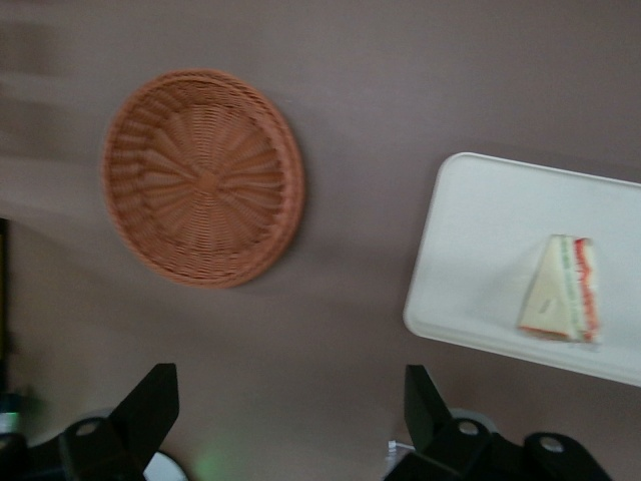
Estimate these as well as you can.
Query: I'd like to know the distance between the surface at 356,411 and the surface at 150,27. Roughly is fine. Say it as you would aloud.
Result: Sixty-five centimetres.
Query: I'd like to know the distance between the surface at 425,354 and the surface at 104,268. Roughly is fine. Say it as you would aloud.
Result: Fifty-three centimetres.
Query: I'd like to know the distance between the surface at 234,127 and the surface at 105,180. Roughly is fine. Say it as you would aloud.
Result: Twenty centimetres.
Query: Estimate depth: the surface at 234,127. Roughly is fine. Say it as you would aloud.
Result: Fifty-four centimetres.
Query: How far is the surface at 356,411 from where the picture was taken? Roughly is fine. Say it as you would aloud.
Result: Sixty-one centimetres.
